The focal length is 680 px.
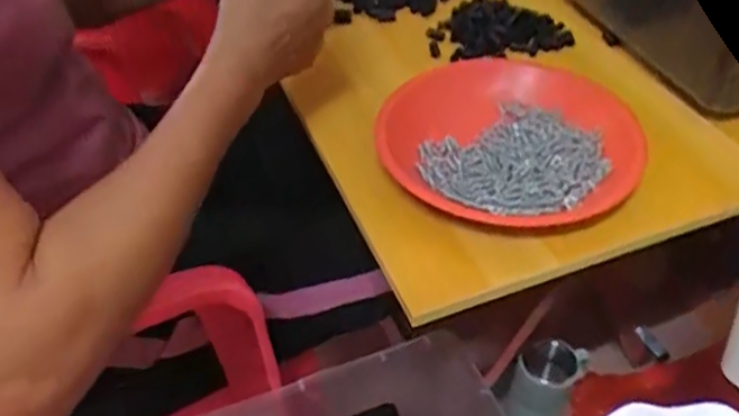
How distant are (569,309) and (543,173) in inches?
18.93

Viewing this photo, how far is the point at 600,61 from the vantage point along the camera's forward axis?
2.081 ft

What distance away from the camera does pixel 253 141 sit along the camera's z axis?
0.516 m

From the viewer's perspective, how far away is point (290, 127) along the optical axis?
0.551m

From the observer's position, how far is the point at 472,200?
1.574ft

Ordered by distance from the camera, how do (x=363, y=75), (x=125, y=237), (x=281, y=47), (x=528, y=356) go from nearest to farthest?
(x=125, y=237) < (x=281, y=47) < (x=363, y=75) < (x=528, y=356)

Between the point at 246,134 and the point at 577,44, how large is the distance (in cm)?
34.1

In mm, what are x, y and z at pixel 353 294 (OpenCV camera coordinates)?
(-14, 76, 603)

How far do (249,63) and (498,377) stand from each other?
532 millimetres

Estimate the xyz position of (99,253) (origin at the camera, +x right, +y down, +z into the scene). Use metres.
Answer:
(-0.142, 0.024, 0.357)

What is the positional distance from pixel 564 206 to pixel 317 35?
22.3 centimetres

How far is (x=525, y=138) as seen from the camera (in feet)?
1.718

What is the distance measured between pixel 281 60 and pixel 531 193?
8.04 inches

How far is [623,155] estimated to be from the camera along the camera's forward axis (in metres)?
0.498

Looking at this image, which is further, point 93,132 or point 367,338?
point 367,338

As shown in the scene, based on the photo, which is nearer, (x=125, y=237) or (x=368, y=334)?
(x=125, y=237)

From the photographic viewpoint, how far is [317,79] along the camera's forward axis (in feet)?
2.084

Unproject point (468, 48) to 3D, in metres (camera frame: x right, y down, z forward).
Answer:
(0.093, -0.148, 0.631)

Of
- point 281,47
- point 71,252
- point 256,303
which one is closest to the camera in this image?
point 71,252

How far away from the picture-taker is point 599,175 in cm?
49.3

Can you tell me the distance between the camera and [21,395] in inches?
12.86

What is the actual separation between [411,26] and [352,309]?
0.304 meters

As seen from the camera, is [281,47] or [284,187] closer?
[281,47]
